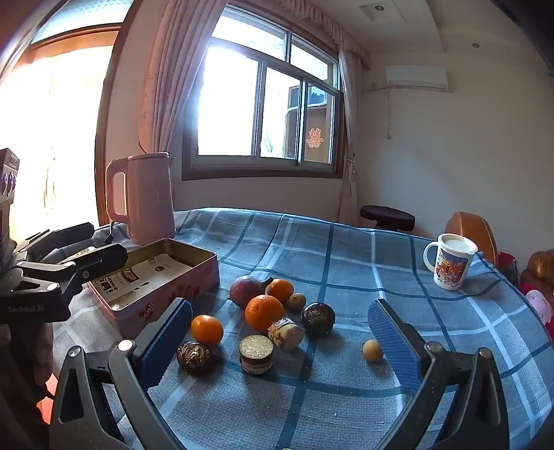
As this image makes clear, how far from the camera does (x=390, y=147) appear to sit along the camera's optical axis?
2.12 m

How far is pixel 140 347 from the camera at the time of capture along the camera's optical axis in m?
0.06

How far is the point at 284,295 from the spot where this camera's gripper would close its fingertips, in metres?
0.17

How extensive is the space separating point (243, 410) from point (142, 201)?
1.625 ft

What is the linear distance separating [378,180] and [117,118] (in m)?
2.61

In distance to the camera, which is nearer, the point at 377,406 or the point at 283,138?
the point at 377,406

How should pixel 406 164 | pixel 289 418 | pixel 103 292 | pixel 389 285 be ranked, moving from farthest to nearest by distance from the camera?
pixel 406 164 > pixel 389 285 > pixel 103 292 > pixel 289 418

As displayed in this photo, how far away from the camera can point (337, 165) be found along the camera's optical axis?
2.31 m

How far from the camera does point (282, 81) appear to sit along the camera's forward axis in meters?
1.54

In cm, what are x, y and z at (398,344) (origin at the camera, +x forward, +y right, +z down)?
(7.4, 5.2, 4.7)

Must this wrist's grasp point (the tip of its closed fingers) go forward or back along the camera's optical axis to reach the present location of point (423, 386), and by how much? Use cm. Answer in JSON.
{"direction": "back", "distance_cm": 8.5}

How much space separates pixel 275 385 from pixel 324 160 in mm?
2416

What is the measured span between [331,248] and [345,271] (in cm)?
7.8

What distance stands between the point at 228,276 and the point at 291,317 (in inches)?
5.72

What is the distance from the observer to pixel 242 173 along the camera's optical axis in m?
1.47

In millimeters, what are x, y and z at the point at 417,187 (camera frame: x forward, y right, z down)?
(2010, 1565, -576)

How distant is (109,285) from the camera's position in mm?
271

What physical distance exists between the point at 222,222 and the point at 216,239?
5.9 cm

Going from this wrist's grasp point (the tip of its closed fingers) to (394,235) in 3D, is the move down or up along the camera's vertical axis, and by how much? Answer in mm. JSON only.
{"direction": "up", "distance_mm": 43}

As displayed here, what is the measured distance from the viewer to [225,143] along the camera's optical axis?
1401mm

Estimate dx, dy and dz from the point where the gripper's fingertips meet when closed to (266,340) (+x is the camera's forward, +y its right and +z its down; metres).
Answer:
(0.069, -0.015, 0.067)

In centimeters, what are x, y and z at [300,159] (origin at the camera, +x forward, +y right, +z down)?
(193.0, 19.8, -75.7)

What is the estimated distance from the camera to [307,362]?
7.94 inches

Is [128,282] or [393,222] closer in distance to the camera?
[128,282]

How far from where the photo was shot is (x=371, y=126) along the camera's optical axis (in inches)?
87.25

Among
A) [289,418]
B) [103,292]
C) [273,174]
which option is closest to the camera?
[289,418]

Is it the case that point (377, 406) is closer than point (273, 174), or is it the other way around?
point (377, 406)
